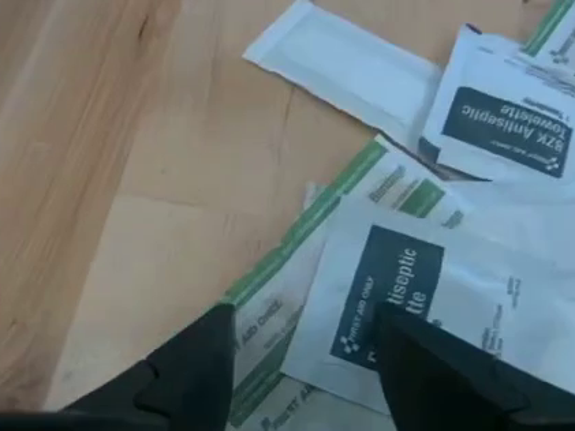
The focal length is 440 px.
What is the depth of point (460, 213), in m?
0.125
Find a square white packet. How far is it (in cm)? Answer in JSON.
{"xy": [368, 77], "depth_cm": 14.3}
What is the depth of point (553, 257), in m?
0.121
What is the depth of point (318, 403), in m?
0.107
